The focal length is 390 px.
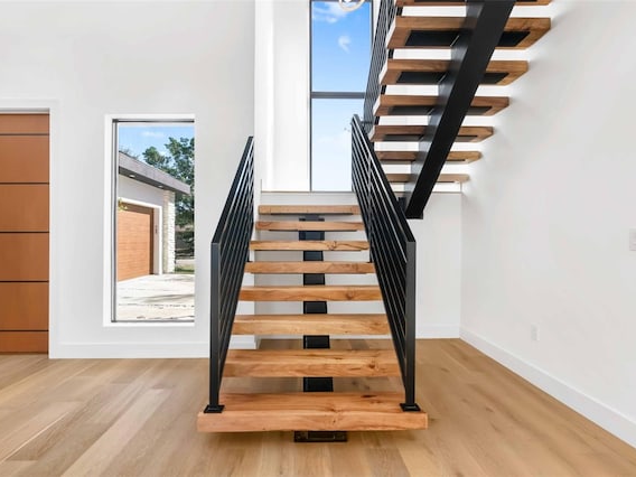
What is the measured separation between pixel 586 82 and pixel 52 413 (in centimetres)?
402

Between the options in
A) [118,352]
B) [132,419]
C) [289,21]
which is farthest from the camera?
[289,21]

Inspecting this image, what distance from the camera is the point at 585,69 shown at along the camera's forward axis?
2.48m

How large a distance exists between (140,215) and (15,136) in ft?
4.67

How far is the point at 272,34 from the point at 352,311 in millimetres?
4170

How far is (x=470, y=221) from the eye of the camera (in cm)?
416

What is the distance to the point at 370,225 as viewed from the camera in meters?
3.30

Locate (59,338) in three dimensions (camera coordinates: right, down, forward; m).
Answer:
(-2.47, 0.96, 3.68)

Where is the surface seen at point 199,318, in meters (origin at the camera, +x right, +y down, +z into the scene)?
(-1.14, 0.77, 3.72)

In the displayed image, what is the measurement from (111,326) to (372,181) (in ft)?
9.23

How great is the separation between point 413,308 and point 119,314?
10.1ft

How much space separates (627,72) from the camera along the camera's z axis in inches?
85.3

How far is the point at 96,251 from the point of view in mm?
3726

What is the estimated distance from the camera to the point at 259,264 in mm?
3085

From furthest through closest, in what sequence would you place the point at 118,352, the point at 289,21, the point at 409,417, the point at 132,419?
the point at 289,21 → the point at 118,352 → the point at 132,419 → the point at 409,417

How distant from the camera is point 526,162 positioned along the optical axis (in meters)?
3.11

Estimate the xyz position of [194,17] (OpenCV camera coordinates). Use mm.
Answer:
(-1201, -2146, 3745)

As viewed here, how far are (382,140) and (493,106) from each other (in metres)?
1.02

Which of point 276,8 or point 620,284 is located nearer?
point 620,284

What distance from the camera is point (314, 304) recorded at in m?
3.00

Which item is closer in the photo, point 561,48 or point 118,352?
point 561,48

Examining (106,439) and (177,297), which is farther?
(177,297)

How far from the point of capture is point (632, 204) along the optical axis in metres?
2.14
